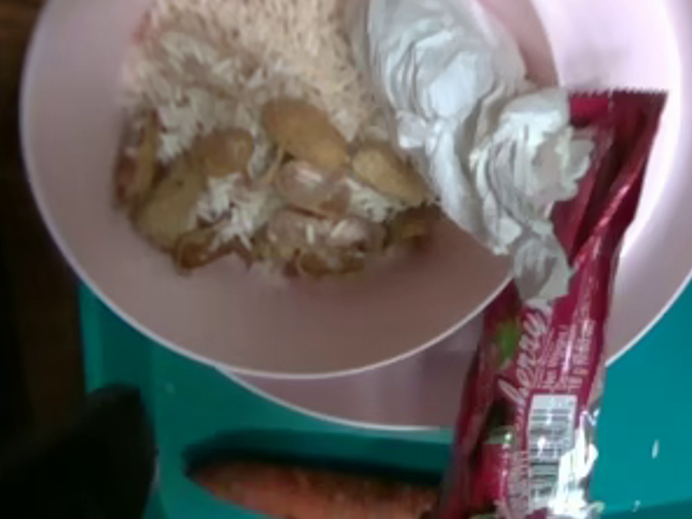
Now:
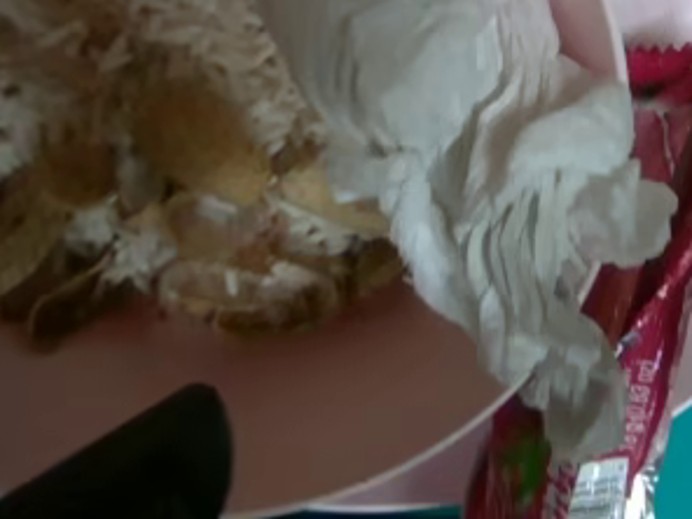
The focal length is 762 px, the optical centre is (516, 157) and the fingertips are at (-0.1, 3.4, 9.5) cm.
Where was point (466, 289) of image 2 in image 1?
[473, 200]
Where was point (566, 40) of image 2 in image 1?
[530, 71]
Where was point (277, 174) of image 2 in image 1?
[349, 155]
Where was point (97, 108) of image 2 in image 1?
[238, 113]
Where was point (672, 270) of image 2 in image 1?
[599, 217]
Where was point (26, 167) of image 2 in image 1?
[185, 151]
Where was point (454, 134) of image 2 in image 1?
[467, 112]
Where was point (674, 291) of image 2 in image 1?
[604, 238]
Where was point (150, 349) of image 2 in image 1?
[245, 287]
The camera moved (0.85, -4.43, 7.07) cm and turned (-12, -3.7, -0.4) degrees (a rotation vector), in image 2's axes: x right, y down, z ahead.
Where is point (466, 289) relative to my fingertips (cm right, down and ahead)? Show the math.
Same point in image 1: (473, 200)
Lens distortion: small
With the camera's turn undone = (473, 200) rotated by (12, 3.7, 0.4) degrees = (523, 39)
Shift in y = 39 − 289 = -250 px
Pixels from centre = 39 − 157 = -118 px
Depth = (focal length × move down − pixels from centre × move ahead) ÷ shift = (762 × (-4.43) − (-118) × 7.07) ÷ (-250) = (-3375.66 − (-834.26)) ÷ (-250) = -2541.4 ÷ (-250) = 10.2 cm
Right of the camera = (x − centre x) × depth ÷ focal length = (466 − 516) × 10.2 ÷ 762 = -0.7 cm
Down from the camera = (y − centre y) × depth ÷ focal length = (289 − 157) × 10.2 ÷ 762 = 1.8 cm
From the fingertips = (right, down, depth) − fingertips = (-0.7, 1.8, 10.2) − (-0.1, 3.4, 9.5) = (-0.6, -1.6, 0.7) cm
Is that point where the fingertips would close? maybe
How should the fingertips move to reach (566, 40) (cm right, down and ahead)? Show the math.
Same point in image 1: (530, 71)
Lens distortion: small
With the camera's turn undone = (530, 71) rotated by (12, 3.7, 0.4) degrees = (583, -97)
Shift in y = -97 − 40 = -137 px
Pixels from centre = -97 − 157 = -254 px
Depth = (focal length × move down − pixels from centre × move ahead) ÷ shift = (762 × (-4.43) − (-254) × 7.07) ÷ (-137) = (-3375.66 − (-1795.78)) ÷ (-137) = -1579.88 ÷ (-137) = 11.5 cm
Right of the camera = (x − centre x) × depth ÷ focal length = (566 − 516) × 11.5 ÷ 762 = 0.8 cm
Down from the camera = (y − centre y) × depth ÷ focal length = (40 − 157) × 11.5 ÷ 762 = -1.8 cm
From the fingertips = (right, down, depth) − fingertips = (0.8, -1.8, 11.5) − (-0.1, 3.4, 9.5) = (0.9, -5.2, 2.0) cm
Is that point where the fingertips would close? no
